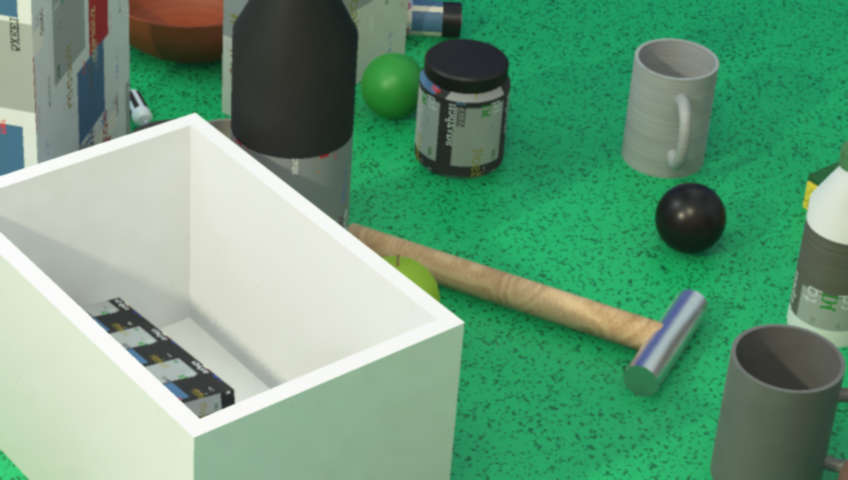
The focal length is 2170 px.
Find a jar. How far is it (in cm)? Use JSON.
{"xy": [462, 109], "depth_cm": 175.5}
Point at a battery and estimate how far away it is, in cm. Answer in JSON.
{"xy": [434, 18], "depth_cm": 197.9}
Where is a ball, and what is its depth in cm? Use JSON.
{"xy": [391, 85], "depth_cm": 183.6}
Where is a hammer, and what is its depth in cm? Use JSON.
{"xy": [562, 307], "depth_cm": 162.0}
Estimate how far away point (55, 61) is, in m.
1.562
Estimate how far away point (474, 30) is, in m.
2.017
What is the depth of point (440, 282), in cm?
165.8
